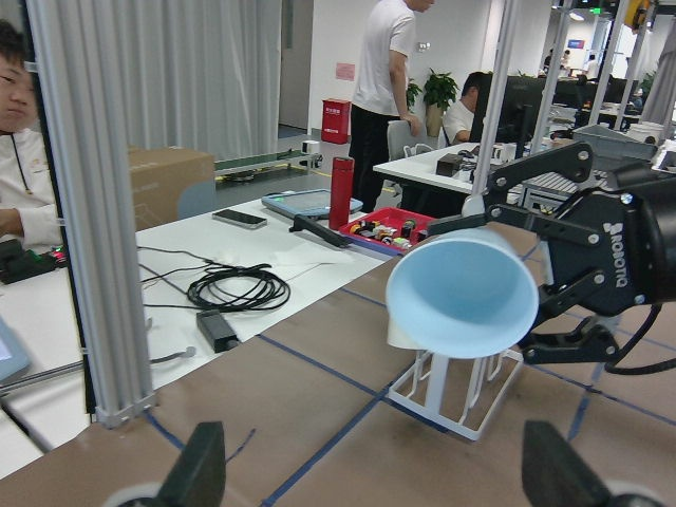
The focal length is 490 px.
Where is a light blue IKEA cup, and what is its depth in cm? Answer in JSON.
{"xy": [461, 295], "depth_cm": 32.1}
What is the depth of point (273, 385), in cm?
70.1
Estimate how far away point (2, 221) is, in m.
1.185
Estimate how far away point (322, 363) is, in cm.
75.9
